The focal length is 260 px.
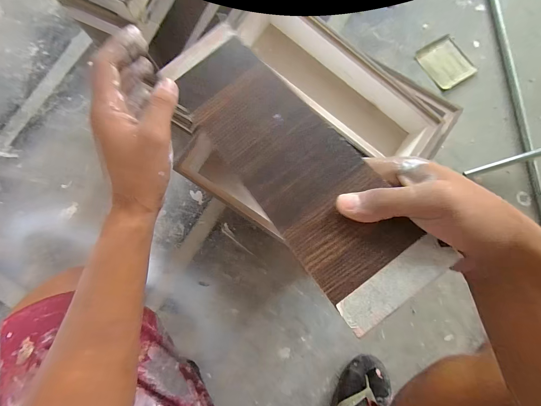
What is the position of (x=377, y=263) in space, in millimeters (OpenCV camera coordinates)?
(75, 42, 181)

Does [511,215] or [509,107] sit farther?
[509,107]

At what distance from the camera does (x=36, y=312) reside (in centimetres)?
25.3

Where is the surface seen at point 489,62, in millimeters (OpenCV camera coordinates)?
(583, -375, 685)

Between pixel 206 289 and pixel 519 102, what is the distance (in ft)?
2.958

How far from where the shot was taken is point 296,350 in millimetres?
572

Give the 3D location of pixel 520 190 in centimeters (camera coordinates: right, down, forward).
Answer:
(61.2, -3.0, 62.8)

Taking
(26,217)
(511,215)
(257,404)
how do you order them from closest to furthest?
(511,215) < (257,404) < (26,217)

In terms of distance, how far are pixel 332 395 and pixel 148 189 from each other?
1.910ft

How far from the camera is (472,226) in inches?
6.23

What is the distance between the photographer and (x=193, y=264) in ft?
1.947

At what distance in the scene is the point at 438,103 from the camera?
382 millimetres

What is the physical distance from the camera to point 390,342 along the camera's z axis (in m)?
0.577

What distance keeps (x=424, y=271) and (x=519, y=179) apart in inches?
27.00

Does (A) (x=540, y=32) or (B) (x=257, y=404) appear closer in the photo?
(B) (x=257, y=404)

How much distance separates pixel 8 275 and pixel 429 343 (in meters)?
0.973

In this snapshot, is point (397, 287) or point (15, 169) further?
point (15, 169)

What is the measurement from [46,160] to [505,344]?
35.93 inches

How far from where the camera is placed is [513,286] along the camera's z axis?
18.1cm

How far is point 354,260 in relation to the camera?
185mm

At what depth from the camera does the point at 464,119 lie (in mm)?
641

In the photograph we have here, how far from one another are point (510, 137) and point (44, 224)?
1.171 metres

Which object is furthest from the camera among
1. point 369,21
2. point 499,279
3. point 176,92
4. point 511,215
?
point 369,21
